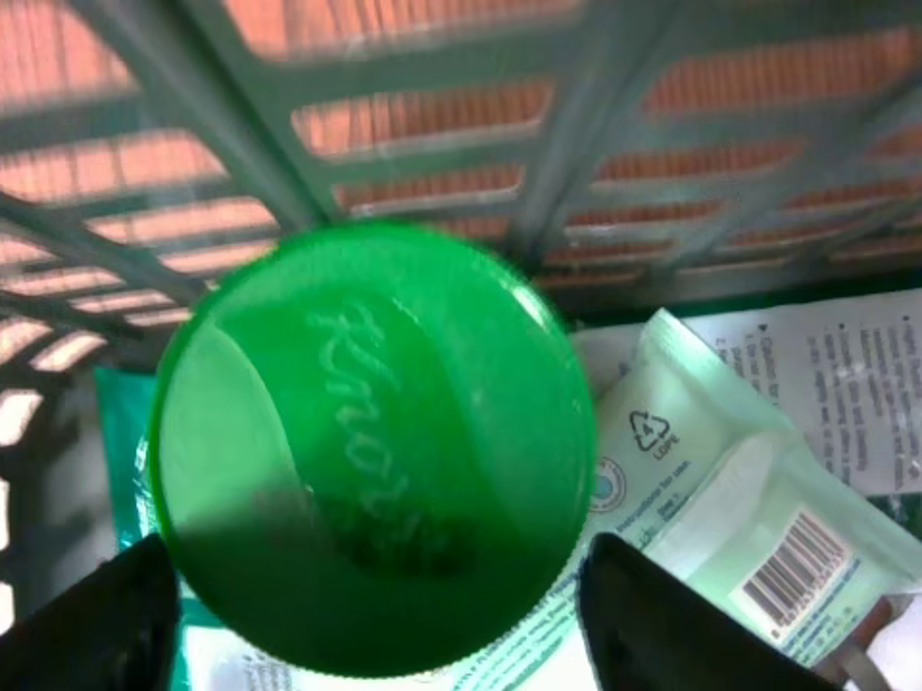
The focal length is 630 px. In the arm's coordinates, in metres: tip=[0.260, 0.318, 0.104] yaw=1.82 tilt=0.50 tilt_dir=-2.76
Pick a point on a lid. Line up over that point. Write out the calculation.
Lid: at (375, 413)
Where the gripper would land: (371, 566)
Gap right in the picture ~ 0.001 m
Gap up in the picture ~ 0.024 m
Picture right, in the arm's axes = (cos(yaw), sin(yaw)) = (cos(1.82), sin(1.82)) = (-0.247, 0.969)
Picture up, in the arm's axes = (-sin(yaw), cos(yaw)) = (-0.969, -0.247)
Move = gap right * picture right + gap up * picture up = 0.001 * (-0.247, 0.969) + 0.024 * (-0.969, -0.247) = (-0.024, -0.005) m
Goal = tip + move = (0.260, 0.318) + (-0.024, -0.005) = (0.236, 0.313) m
Length of the move = sqrt((-0.024)**2 + (-0.005)**2) = 0.025 m
Lined up before the move (within 0.02 m)? 0.025 >= 0.02, so no
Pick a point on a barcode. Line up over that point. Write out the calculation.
Barcode: at (784, 586)
Where the gripper would land: (371, 566)
Gap right in the picture ~ 0.093 m
Gap up in the picture ~ -0.020 m
Picture right, in the arm's axes = (cos(yaw), sin(yaw)) = (cos(1.82), sin(1.82)) = (-0.247, 0.969)
Picture up, in the arm's axes = (-sin(yaw), cos(yaw)) = (-0.969, -0.247)
Move = gap right * picture right + gap up * picture up = 0.093 * (-0.247, 0.969) + (-0.020) * (-0.969, -0.247) = (-0.004, 0.095) m
Goal = tip + move = (0.260, 0.318) + (-0.004, 0.095) = (0.256, 0.413) m
Length of the move = sqrt((-0.004)**2 + 0.095**2) = 0.095 m
Lined up before the move (within 0.02 m)? 0.095 >= 0.02, so no
